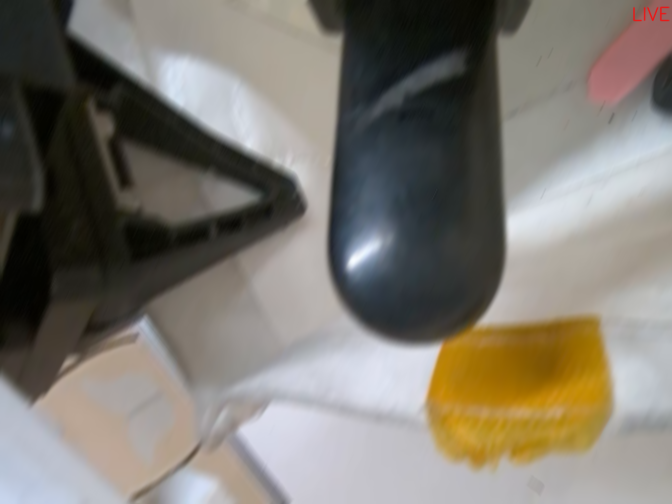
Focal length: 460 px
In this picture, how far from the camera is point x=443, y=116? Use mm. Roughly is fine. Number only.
67
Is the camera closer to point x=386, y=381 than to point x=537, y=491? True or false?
True
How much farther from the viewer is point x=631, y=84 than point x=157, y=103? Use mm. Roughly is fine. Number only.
99
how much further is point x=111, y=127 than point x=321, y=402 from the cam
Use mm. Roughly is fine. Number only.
25
